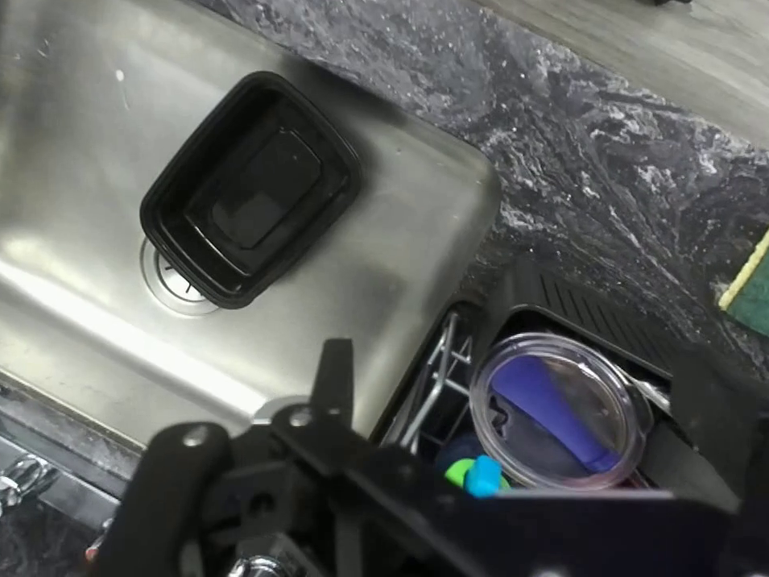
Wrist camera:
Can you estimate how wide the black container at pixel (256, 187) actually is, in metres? 0.157 metres.
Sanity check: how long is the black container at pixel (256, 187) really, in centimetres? 22.2 centimetres.
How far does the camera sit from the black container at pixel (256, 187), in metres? 0.630 metres.
